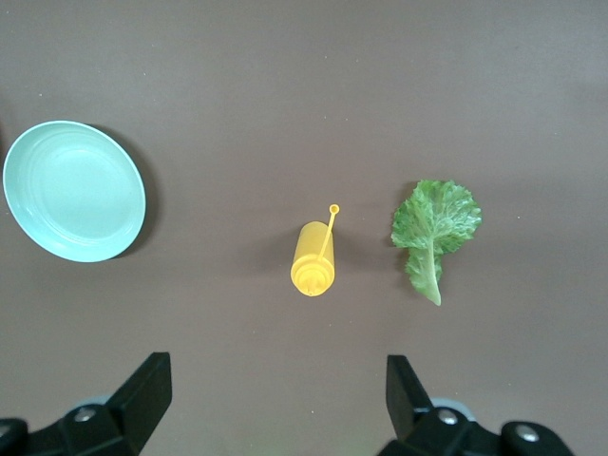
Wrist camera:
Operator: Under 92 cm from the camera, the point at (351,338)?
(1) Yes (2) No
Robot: 1
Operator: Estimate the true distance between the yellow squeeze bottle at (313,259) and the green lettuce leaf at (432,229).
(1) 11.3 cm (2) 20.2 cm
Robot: 2
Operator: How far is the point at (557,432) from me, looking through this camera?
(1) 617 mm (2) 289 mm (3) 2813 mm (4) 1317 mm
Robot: 1
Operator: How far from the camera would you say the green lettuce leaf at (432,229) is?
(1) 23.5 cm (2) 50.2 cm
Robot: 2
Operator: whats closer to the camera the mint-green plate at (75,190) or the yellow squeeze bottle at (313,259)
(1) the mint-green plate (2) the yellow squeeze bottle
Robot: 2
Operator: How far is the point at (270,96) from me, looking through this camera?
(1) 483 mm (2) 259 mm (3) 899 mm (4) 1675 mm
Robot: 1
